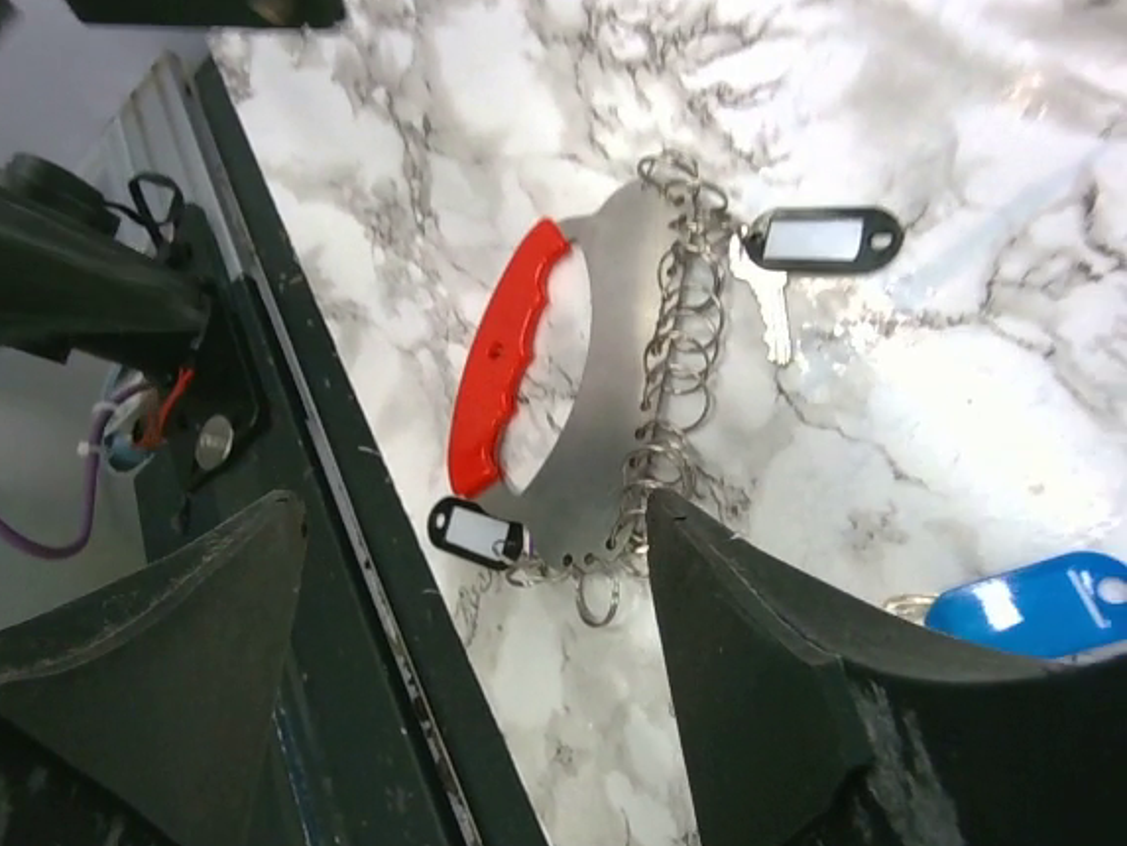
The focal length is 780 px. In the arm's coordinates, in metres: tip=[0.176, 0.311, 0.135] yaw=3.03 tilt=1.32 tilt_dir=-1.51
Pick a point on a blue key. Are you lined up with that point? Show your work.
Blue key: at (1059, 608)
Where the gripper would land, going straight down: (703, 593)
Error right in the image ≈ 0.091 m
Error up in the image ≈ -0.014 m
Image right, in the arm's axes = (cos(yaw), sin(yaw)) = (cos(3.03), sin(3.03)) = (-0.994, 0.111)
Image up, in the arm's axes = (-sin(yaw), cos(yaw)) = (-0.111, -0.994)
Move = error right × image right + error up × image up = 0.091 × (-0.994, 0.111) + (-0.014) × (-0.111, -0.994) = (-0.089, 0.024) m
Target = tip + move = (0.176, 0.311) + (-0.089, 0.024) = (0.087, 0.335) m
Length of the move = √((-0.089)² + 0.024²) = 0.092 m
Lined up (within 0.02 m)? 0.092 ≥ 0.02, so no
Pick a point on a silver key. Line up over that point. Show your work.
Silver key: at (766, 284)
Where the gripper would land, going straight down: (703, 593)
Error right in the image ≈ 0.035 m
Error up in the image ≈ 0.099 m
Image right, in the arm's axes = (cos(yaw), sin(yaw)) = (cos(3.03), sin(3.03)) = (-0.994, 0.111)
Image up, in the arm's axes = (-sin(yaw), cos(yaw)) = (-0.111, -0.994)
Move = error right × image right + error up × image up = 0.035 × (-0.994, 0.111) + 0.099 × (-0.111, -0.994) = (-0.046, -0.095) m
Target = tip + move = (0.176, 0.311) + (-0.046, -0.095) = (0.130, 0.216) m
Length of the move = √((-0.046)² + (-0.095)²) = 0.106 m
Lined up to begin with (within 0.02 m)? 0.106 ≥ 0.02, so no
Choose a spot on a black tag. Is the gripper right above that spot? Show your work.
Black tag: at (832, 241)
Where the gripper would land, going straight down: (703, 593)
Error right in the image ≈ 0.059 m
Error up in the image ≈ 0.105 m
Image right, in the arm's axes = (cos(yaw), sin(yaw)) = (cos(3.03), sin(3.03)) = (-0.994, 0.111)
Image up, in the arm's axes = (-sin(yaw), cos(yaw)) = (-0.111, -0.994)
Move = error right × image right + error up × image up = 0.059 × (-0.994, 0.111) + 0.105 × (-0.111, -0.994) = (-0.070, -0.098) m
Target = tip + move = (0.176, 0.311) + (-0.070, -0.098) = (0.106, 0.213) m
Length of the move = √((-0.070)² + (-0.098)²) = 0.120 m
Lined up (within 0.02 m)? 0.120 ≥ 0.02, so no
